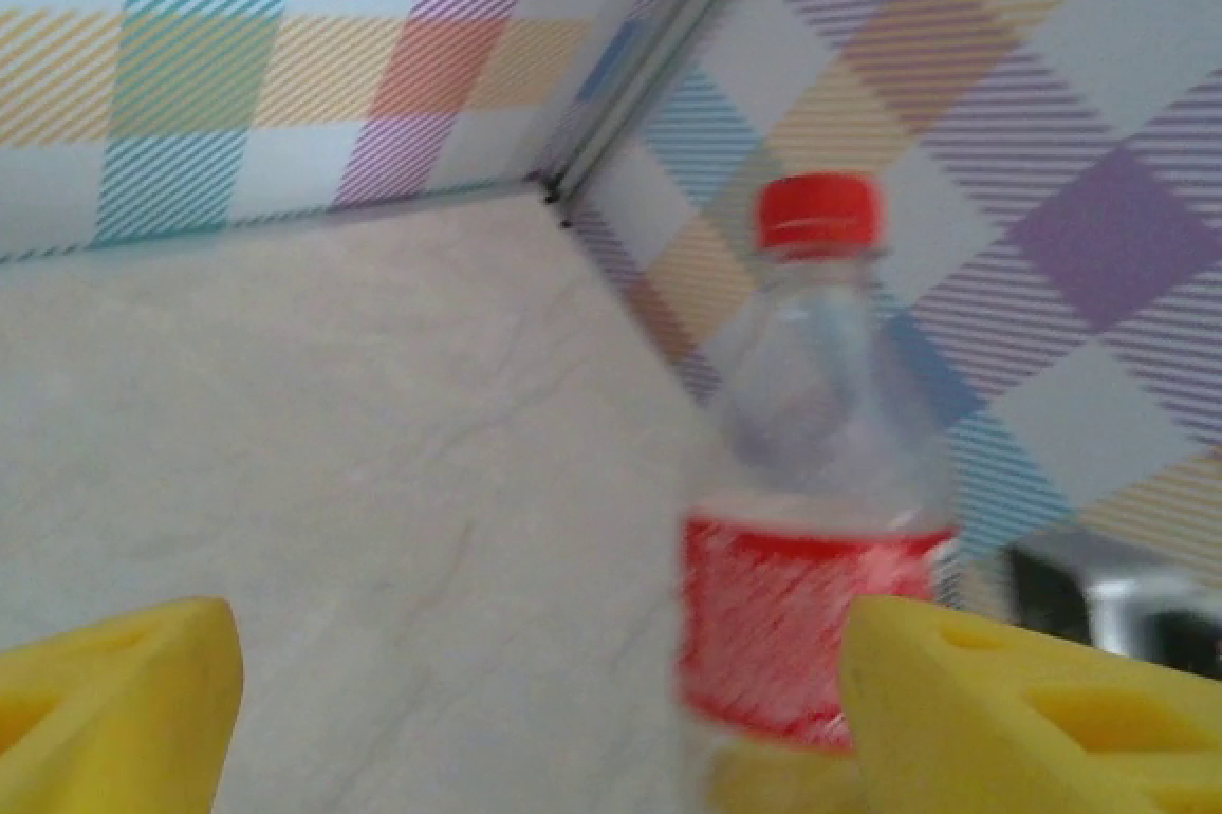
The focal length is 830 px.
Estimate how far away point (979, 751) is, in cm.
6.6
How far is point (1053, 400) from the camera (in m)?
0.56
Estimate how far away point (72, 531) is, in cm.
41.7
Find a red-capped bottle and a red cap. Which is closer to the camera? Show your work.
Red-capped bottle: pixel (825, 487), depth ≈ 17.7 cm
Red cap: pixel (815, 208), depth ≈ 19.8 cm
Comparison: 17.7 < 19.8
Answer: red-capped bottle
